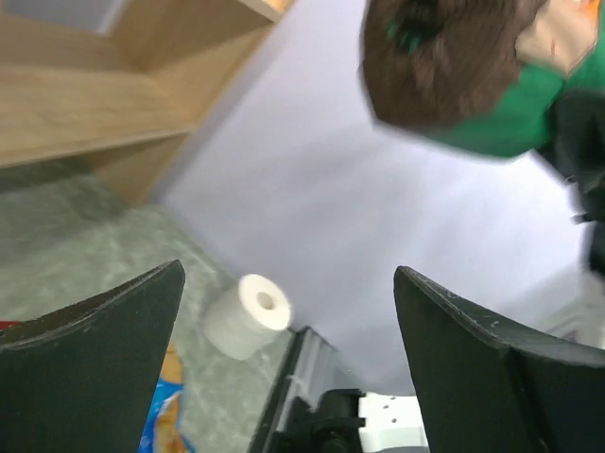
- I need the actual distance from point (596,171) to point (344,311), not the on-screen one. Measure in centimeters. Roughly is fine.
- My estimate is 60 centimeters.
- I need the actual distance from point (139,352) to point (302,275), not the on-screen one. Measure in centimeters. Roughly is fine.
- My estimate is 69 centimeters.
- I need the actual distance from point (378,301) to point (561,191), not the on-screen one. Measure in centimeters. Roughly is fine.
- My estimate is 39 centimeters.
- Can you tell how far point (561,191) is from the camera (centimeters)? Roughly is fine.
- It's roughly 63 centimeters from the lens.
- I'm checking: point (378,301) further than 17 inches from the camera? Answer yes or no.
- yes
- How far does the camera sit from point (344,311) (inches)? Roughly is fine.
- I'd say 32 inches.
